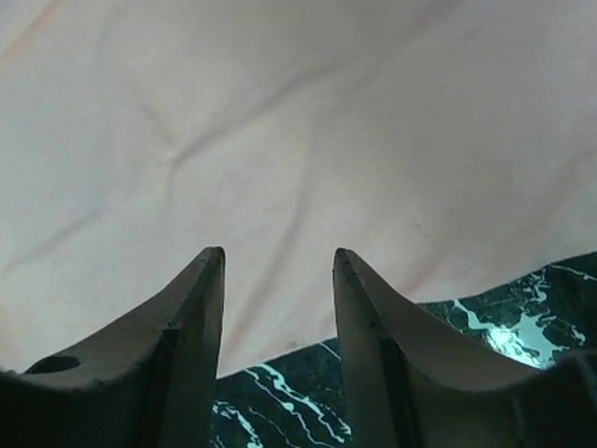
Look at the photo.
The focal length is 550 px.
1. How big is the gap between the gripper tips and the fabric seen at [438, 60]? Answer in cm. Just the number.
9.9
